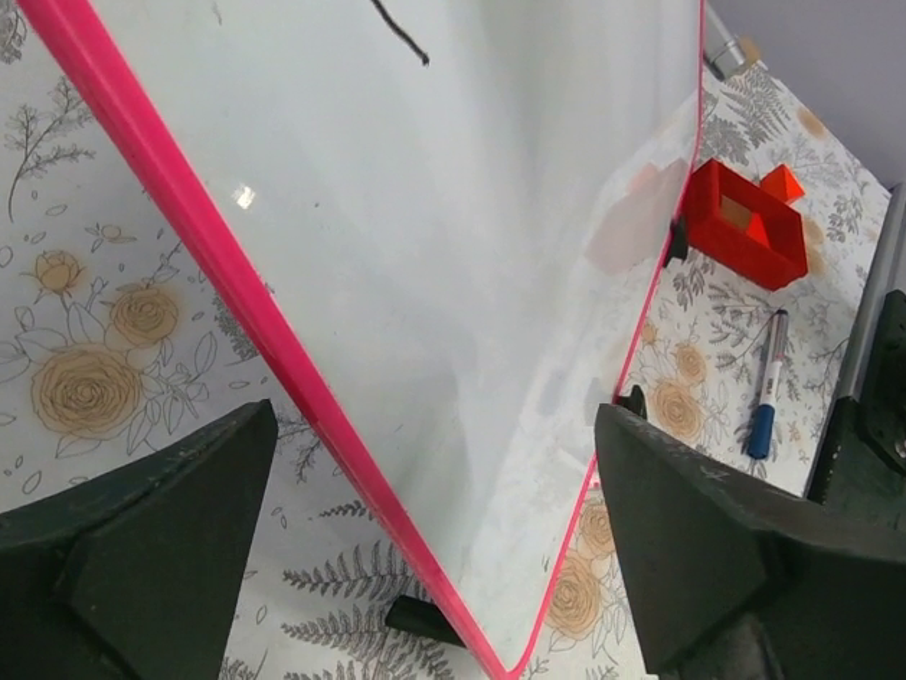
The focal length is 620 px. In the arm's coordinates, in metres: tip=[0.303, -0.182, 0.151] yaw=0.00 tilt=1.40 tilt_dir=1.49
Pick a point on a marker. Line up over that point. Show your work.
Marker: at (767, 412)
Spot straight below the gripper: (424, 424)
Gap right in the image ≈ 0.304 m
Gap up in the image ≈ 0.103 m
Image right, in the arm's axes = (cos(yaw), sin(yaw)) = (cos(0.00), sin(0.00)) = (1.000, 0.000)
Image up, in the arm's axes = (-sin(yaw), cos(yaw)) = (0.000, 1.000)
Move = gap right × image right + gap up × image up = 0.304 × (1.000, 0.000) + 0.103 × (0.000, 1.000) = (0.304, 0.103) m
Target = tip + move = (0.303, -0.182) + (0.304, 0.103) = (0.607, -0.079) m
Length of the move = √(0.304² + 0.103²) = 0.321 m
Lined up before the move (within 0.02 m)? 0.321 ≥ 0.02, so no
